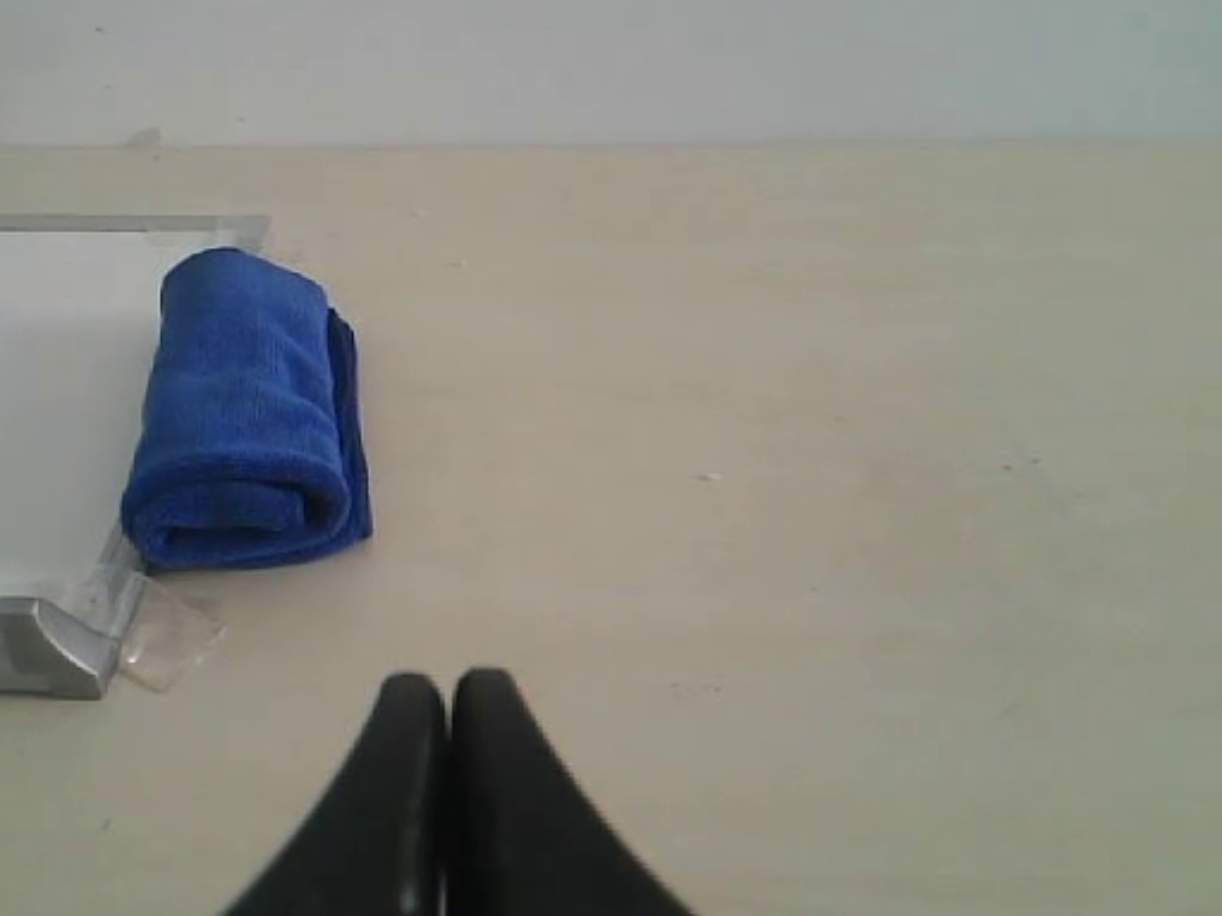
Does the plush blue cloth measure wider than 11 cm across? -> No.
